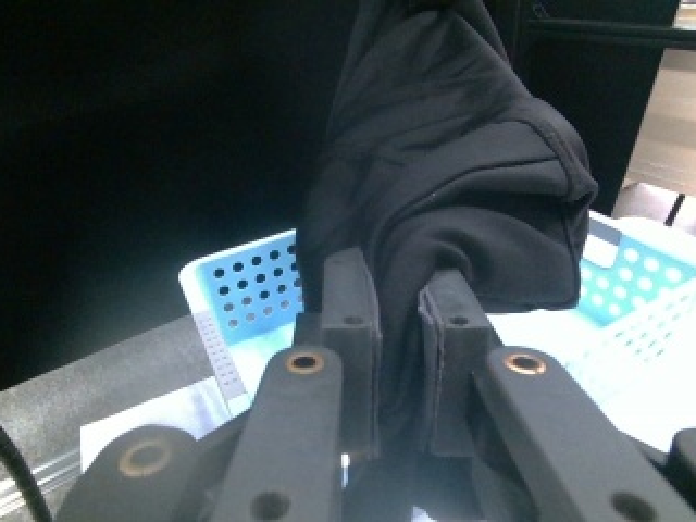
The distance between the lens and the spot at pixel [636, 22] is 101.8 cm.
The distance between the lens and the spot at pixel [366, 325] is 7.9 cm.
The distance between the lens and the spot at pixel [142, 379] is 125.6 cm.
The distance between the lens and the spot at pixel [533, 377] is 6.7 cm.
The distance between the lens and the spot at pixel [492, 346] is 7.9 cm.
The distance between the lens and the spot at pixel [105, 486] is 5.1 cm.
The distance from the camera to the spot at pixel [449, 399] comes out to 8.1 cm.
